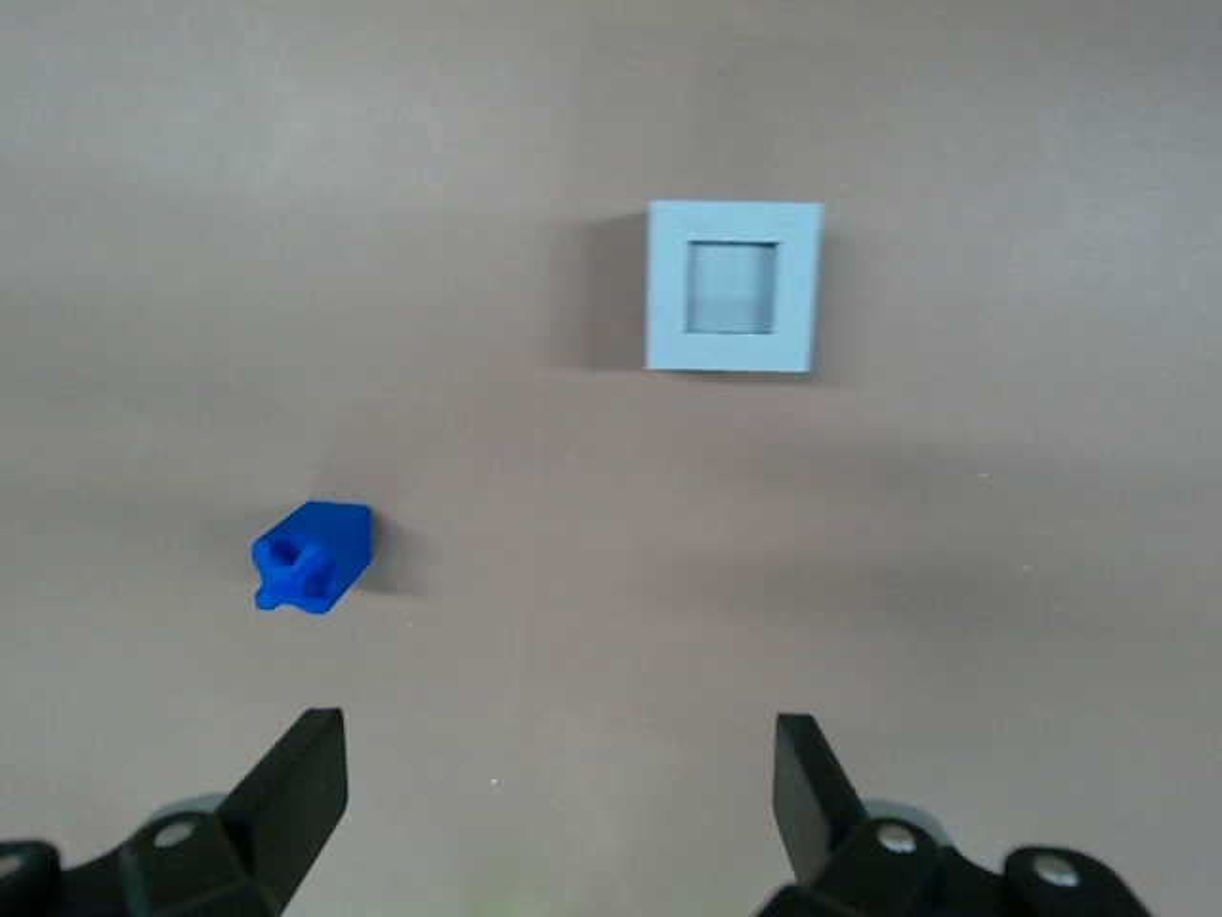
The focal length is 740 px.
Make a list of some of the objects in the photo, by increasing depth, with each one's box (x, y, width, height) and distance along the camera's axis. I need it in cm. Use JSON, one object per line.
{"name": "blue plastic block", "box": [645, 201, 178, 172], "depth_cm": 41.1}
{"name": "blue plastic block", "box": [252, 501, 120, 114], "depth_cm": 43.9}

